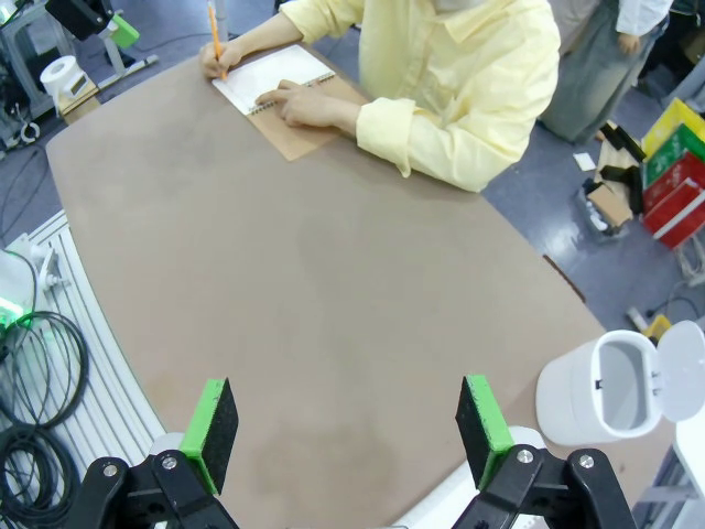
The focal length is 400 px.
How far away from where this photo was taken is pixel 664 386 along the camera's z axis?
0.37m

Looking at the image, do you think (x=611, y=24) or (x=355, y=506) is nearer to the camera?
(x=355, y=506)

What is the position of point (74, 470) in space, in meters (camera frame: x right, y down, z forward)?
(-0.483, 0.338, 0.514)

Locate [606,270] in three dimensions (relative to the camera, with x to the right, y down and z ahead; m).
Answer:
(1.254, -0.023, 1.703)

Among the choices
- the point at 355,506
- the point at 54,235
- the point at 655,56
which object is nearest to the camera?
the point at 355,506

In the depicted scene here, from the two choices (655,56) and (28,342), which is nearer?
(28,342)

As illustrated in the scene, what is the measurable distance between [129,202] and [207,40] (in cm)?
213.0

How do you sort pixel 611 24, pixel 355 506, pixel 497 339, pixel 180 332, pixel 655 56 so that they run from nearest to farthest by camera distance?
pixel 355 506 < pixel 180 332 < pixel 497 339 < pixel 611 24 < pixel 655 56

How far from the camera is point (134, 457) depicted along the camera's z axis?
0.55 meters

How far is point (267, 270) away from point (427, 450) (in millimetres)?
326

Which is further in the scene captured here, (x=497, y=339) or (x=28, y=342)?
(x=28, y=342)

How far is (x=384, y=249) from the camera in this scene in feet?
1.92

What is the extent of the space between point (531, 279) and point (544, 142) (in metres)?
1.80

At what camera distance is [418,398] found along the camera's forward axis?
19.66 inches

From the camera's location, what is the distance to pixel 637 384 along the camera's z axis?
43.3cm

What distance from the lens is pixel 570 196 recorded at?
1866 mm

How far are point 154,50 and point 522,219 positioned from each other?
7.929 ft

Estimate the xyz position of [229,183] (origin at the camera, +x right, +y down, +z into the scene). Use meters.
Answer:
(-0.197, -0.147, 0.608)

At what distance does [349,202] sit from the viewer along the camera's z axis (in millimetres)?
613

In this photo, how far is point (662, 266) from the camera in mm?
1763

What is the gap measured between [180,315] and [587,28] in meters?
1.97

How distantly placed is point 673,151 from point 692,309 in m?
0.91

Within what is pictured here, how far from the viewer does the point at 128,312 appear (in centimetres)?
50.7
